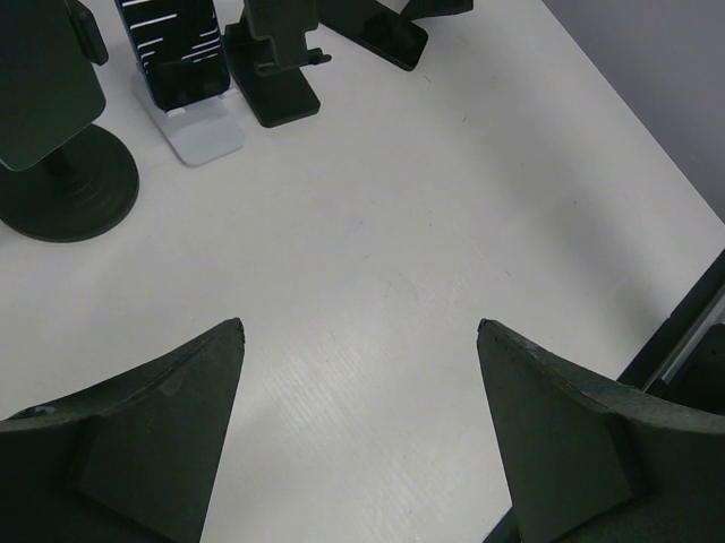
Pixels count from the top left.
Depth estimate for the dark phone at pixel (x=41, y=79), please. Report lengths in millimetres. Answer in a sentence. The distance between the lens and the dark phone at pixel (x=41, y=79) is 228 millimetres.
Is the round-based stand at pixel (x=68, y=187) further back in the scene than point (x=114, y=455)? Yes.
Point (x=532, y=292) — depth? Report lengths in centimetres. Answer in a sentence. Point (x=532, y=292) lies at roughly 49.2 centimetres from the camera.
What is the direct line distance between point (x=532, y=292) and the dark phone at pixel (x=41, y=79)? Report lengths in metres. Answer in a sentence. The actual distance between point (x=532, y=292) and the dark phone at pixel (x=41, y=79) is close to 0.457 metres.
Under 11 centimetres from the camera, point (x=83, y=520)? Yes.
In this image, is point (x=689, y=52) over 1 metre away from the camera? No.
